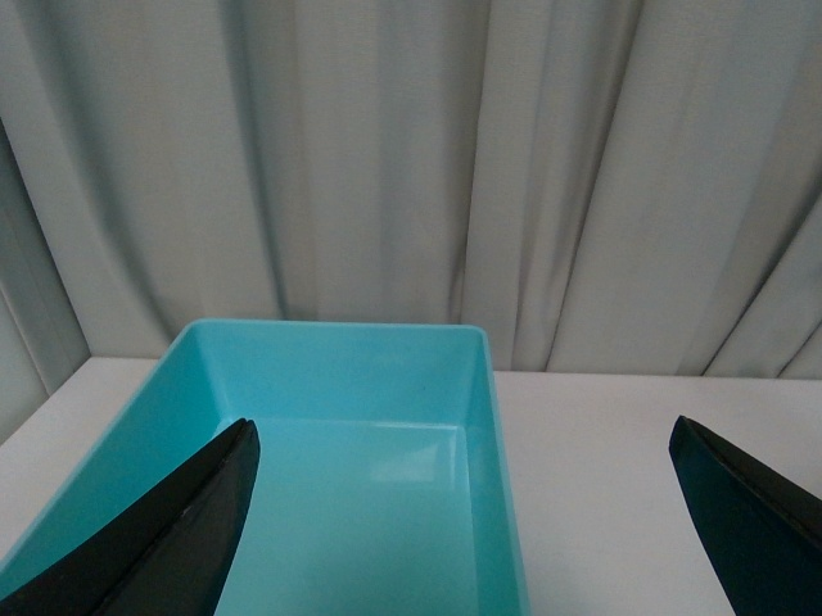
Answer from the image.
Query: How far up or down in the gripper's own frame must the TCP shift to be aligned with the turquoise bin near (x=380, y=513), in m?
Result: 0.248 m down
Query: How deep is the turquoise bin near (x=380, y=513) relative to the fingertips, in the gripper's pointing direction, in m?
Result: 0.178 m
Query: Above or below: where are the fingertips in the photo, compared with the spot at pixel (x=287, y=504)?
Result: above
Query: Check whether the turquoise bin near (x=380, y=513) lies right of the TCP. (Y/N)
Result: N
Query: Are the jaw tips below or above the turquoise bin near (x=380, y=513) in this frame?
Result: above
